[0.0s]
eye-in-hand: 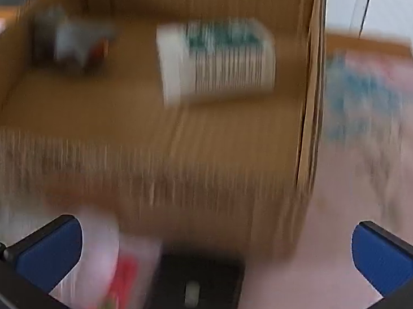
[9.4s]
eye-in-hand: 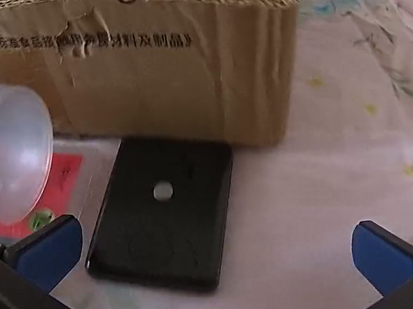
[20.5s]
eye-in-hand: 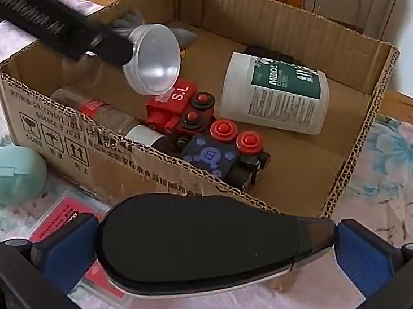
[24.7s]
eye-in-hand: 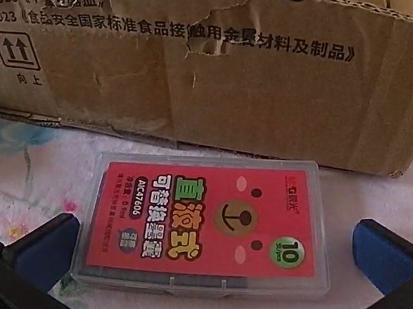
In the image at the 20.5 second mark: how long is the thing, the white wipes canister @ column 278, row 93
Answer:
From one end to the other, the white wipes canister @ column 278, row 93 is roughly 0.083 meters.
